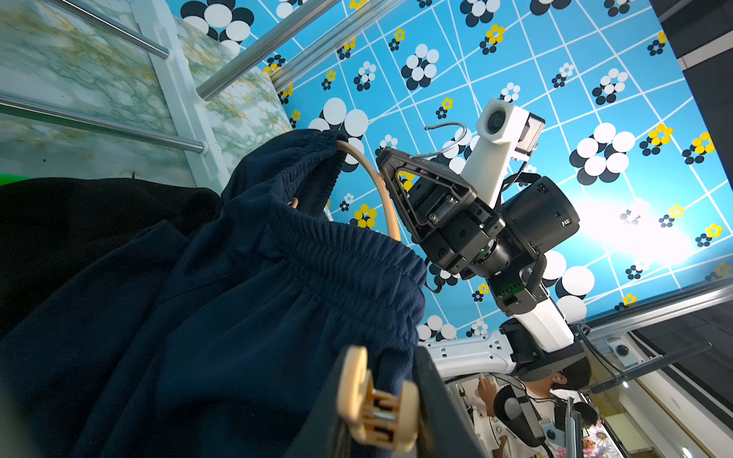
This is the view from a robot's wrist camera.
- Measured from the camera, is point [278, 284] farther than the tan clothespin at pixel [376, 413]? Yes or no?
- yes
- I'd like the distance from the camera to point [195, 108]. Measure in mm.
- 409 mm
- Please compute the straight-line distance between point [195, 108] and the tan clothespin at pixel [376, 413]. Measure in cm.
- 49.7 cm
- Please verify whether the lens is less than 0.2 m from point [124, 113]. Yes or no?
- no
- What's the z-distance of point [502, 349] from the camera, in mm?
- 473 mm
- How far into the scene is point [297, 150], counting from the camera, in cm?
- 24.2 cm
